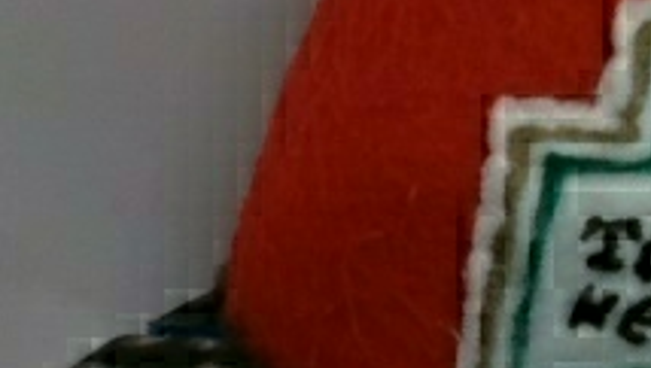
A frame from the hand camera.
<question>Let me know the depth of the ketchup at (555, 156).</question>
<answer>12.1 centimetres.</answer>
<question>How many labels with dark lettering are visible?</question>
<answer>One label</answer>
<question>camera to the point at (561, 250) distance pls</question>
<answer>12.3 centimetres.</answer>
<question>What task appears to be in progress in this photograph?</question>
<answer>Grasping or handling a red toy</answer>
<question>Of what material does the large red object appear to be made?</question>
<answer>It appears to be made of a soft, fuzzy fabric such as felt.</answer>
